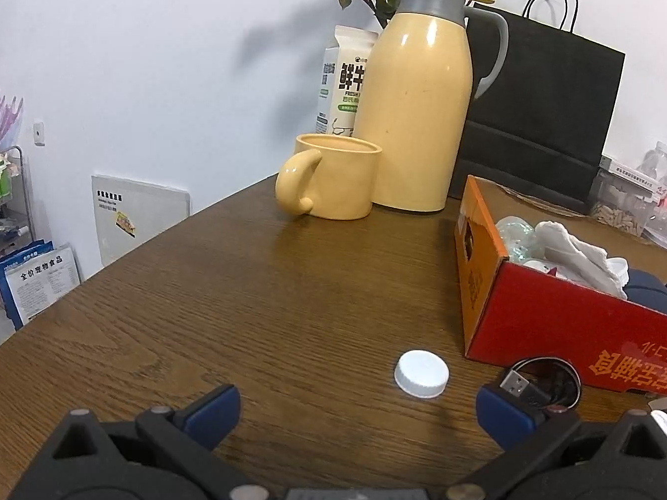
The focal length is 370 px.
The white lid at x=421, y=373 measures 29 mm across.
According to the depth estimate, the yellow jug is 366 mm from the camera.
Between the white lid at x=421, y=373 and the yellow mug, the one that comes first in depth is the white lid.
